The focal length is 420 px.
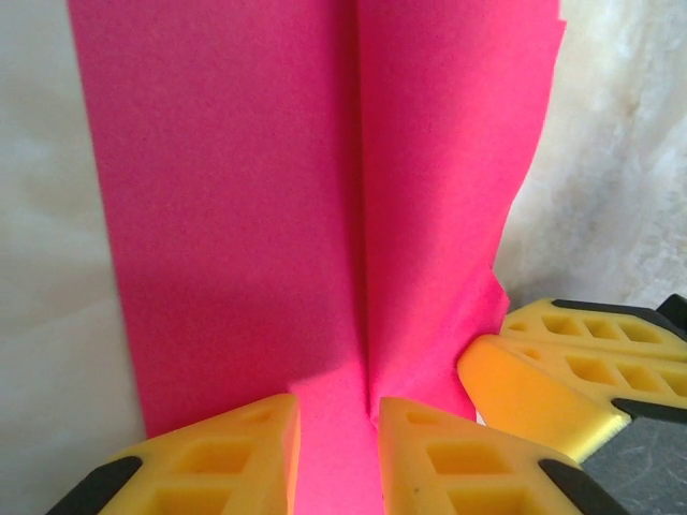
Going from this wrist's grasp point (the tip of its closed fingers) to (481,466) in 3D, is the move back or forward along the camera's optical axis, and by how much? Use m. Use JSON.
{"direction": "back", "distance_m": 0.023}

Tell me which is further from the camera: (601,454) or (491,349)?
(491,349)

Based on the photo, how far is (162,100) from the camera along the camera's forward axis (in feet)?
0.192

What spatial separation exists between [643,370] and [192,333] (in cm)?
10.2

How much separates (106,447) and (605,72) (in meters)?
0.166

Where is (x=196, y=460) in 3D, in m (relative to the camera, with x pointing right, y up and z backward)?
(-0.023, -0.033, -0.070)

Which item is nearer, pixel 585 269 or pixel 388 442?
pixel 388 442

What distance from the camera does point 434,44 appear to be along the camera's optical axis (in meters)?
0.073

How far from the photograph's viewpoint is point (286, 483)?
75 mm

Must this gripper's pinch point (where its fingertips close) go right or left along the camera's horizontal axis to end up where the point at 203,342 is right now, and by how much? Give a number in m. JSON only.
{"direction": "left", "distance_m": 0.025}

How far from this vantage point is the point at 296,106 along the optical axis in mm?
71

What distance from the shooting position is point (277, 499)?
6.6cm

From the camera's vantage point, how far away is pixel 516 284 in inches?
5.69

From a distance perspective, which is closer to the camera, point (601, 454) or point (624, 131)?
point (601, 454)

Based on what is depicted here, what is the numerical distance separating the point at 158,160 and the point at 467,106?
0.186 feet

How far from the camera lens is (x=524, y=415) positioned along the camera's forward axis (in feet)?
0.334

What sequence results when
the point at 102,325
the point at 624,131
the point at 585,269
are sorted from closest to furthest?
the point at 102,325, the point at 624,131, the point at 585,269

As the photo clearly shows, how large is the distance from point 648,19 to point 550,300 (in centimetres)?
9.7

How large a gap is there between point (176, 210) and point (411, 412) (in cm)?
5.6

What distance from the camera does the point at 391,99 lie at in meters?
0.076

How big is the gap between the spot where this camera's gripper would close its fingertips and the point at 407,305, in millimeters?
29

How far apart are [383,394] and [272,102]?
0.076 meters

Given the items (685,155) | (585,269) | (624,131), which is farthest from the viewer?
(685,155)

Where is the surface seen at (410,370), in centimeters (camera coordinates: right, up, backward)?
(2.0, -2.9, -11.2)

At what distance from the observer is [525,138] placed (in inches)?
3.74

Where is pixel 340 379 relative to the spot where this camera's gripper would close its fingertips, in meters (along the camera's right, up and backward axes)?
(0.000, 0.006, -0.007)

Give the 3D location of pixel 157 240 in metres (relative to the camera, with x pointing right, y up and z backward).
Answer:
(-0.028, 0.003, -0.065)
